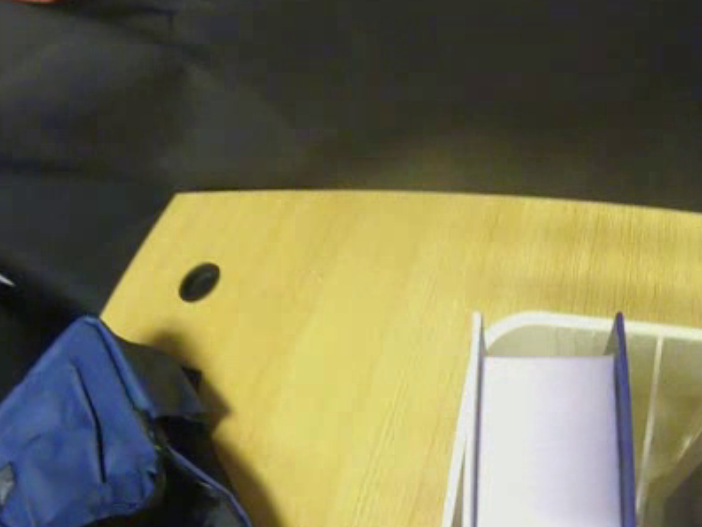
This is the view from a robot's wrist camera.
Find the distance between the point at 340,108 and the camera. (in cm) Answer in JSON.

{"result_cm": 48.4}

I'm trying to tell which is farther from the camera, the point at 481,144 or the table near 345,306. Answer in JSON.

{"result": "table near 345,306"}

Which of these is closer to the viewer: the point at 518,45 or the point at 262,335? Answer in JSON.

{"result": "point at 518,45"}

Quick one: the point at 160,133 nearer the lens than the point at 534,91? Answer in JSON.

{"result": false}

How far does the point at 368,402 lie from the point of view of this shot? (in cm) Answer in JSON.

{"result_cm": 48.0}

How far does the table near 345,306 sit from the point at 518,45? (in cm) Answer in JSON.

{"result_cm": 32.0}

Estimate the true distance between the point at 368,402 and the point at 340,108. (in cm) Answer in JSON.

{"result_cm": 29.0}

How much is the distance from the point at 534,91 to the point at 481,144? (in cm) Answer in JSON.

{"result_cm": 9.8}

